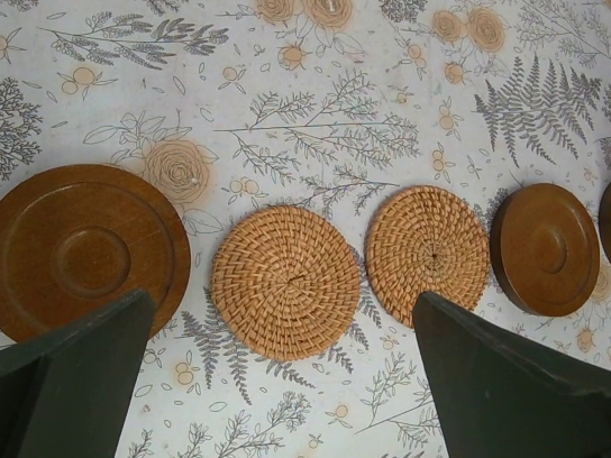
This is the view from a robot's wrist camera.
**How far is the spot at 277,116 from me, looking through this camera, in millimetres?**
approx. 298 mm

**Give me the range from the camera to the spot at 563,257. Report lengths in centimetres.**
approx. 36.7 cm

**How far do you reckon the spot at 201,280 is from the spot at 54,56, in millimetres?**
approx. 157 mm

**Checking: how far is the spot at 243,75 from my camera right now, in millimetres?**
approx. 293 mm

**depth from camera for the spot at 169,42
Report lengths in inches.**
approx. 11.0 in

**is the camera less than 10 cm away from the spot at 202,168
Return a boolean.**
false

